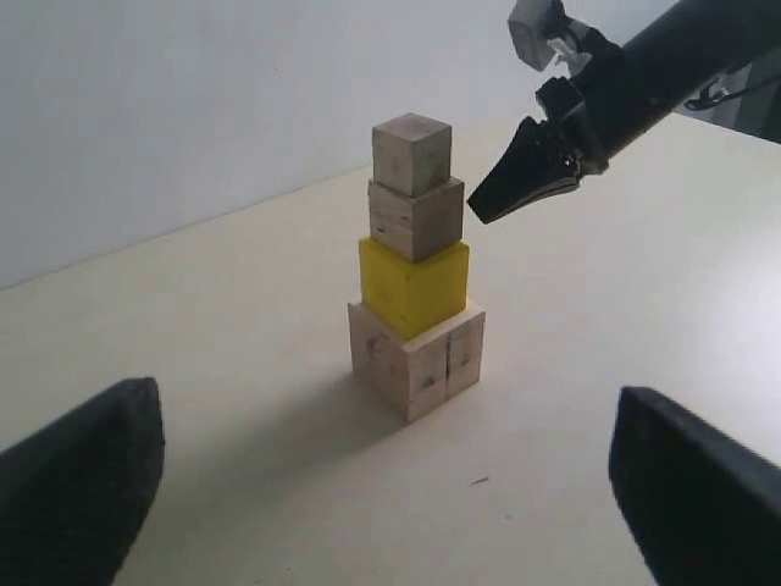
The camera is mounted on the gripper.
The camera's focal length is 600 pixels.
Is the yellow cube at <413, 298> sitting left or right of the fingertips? right
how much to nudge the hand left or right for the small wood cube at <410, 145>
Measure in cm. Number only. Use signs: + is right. 1.3
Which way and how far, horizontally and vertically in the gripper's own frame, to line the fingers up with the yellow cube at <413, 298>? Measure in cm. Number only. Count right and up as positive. (1.6, -10.0)
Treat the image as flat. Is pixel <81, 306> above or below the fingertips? above
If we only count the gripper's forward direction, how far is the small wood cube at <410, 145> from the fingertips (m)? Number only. 0.283
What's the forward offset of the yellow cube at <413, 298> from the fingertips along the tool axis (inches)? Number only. 11.5
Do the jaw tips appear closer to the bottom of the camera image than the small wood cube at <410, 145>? yes
